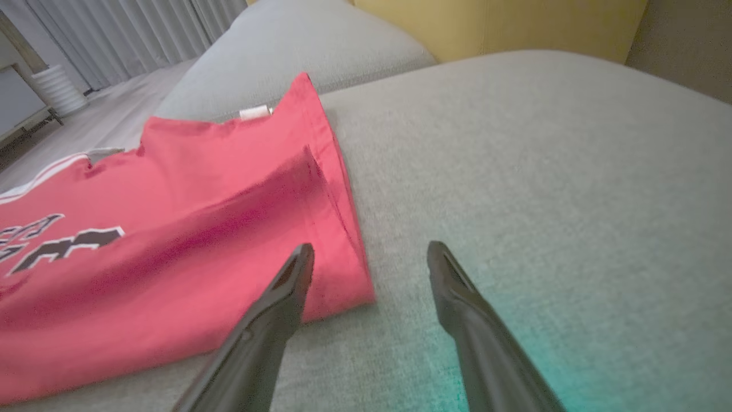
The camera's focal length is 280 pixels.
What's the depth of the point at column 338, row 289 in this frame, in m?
0.109 m.

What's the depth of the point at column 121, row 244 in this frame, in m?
0.127 m.

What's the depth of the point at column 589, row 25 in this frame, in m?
0.412 m.

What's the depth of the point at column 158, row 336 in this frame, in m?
0.106 m.

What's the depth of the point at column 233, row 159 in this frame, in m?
0.211 m.

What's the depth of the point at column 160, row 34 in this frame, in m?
2.736 m.

